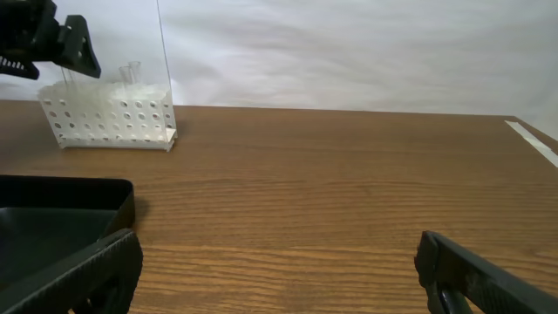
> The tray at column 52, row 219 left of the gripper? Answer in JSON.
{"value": true}
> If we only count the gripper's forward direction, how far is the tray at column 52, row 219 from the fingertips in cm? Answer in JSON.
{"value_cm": 17.7}
